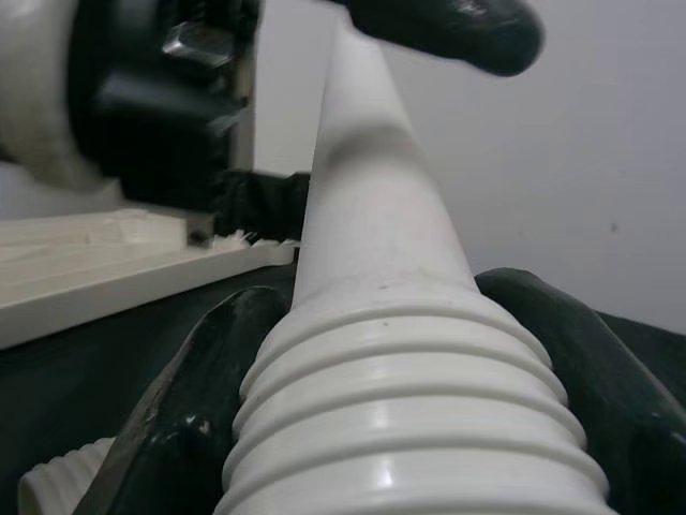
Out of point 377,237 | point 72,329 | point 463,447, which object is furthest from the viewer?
point 72,329

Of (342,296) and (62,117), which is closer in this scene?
(342,296)

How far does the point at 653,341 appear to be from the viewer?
41.5 centimetres

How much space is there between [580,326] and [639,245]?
1.560 feet

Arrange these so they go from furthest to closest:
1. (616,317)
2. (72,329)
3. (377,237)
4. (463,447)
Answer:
(616,317) → (72,329) → (377,237) → (463,447)

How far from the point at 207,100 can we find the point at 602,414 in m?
0.100

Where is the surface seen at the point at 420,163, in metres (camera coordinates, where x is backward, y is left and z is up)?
(-0.108, -0.019, 0.022)

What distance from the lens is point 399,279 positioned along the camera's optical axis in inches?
2.54

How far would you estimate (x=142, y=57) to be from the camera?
9.6 cm

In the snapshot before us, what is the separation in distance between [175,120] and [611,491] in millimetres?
107

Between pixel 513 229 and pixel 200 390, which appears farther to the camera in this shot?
pixel 513 229

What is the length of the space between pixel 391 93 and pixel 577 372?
121 millimetres

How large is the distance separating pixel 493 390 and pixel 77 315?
406mm

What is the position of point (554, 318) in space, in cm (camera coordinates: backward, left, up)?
(-6.9, -3.4, -1.1)

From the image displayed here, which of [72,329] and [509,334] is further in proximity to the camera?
[72,329]

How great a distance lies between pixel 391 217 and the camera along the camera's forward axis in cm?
8.0

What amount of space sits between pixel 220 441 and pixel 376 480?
0.94 inches

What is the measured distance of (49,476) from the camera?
13.4 centimetres

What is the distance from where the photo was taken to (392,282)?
0.208 ft

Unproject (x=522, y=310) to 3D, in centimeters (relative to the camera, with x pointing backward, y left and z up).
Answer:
(-7.4, -3.1, -1.0)

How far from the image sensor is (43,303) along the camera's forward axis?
0.352 meters

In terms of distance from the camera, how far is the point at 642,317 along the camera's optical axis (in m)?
0.460

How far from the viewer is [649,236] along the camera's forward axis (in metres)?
0.448
